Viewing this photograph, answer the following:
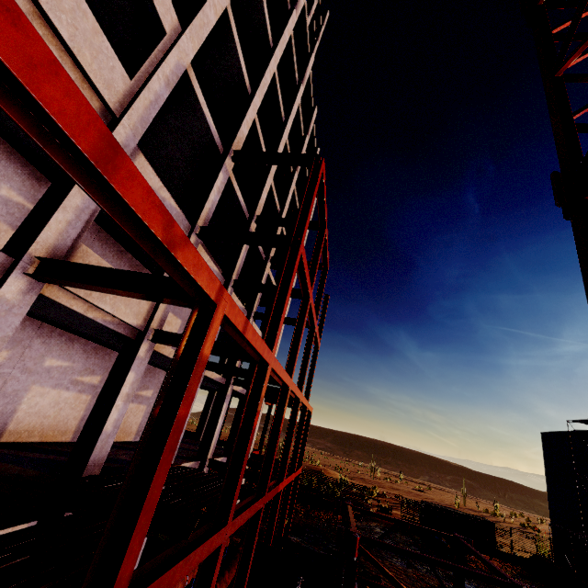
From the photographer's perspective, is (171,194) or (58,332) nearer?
(58,332)

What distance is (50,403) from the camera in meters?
10.6

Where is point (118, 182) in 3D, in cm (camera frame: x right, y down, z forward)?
(-148, -94, 247)

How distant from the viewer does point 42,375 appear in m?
10.2

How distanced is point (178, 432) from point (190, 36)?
35.5 feet

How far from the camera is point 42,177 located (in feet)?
30.3

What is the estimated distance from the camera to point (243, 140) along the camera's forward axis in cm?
1309

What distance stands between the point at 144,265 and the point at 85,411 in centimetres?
661

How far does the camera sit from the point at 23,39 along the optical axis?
5.57 feet

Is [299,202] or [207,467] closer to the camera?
[207,467]

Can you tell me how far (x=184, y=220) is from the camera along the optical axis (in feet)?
33.0

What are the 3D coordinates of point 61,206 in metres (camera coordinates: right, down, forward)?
(-4.64, -1.75, 5.86)

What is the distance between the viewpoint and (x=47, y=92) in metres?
1.86

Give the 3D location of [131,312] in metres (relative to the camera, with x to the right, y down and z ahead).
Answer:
(-4.60, 0.53, 8.34)

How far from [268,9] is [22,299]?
814 inches

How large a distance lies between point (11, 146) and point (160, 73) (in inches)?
188

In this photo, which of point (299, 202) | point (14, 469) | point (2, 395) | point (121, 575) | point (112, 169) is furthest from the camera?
point (299, 202)

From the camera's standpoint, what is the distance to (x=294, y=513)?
2453 cm

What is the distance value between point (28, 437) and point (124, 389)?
5.09m

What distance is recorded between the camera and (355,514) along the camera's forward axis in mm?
29438

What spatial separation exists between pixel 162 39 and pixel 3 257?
7.04 metres

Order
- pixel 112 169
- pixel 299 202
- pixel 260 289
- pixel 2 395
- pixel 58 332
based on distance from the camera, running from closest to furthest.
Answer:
pixel 112 169, pixel 2 395, pixel 58 332, pixel 260 289, pixel 299 202

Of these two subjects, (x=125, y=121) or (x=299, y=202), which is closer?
(x=125, y=121)
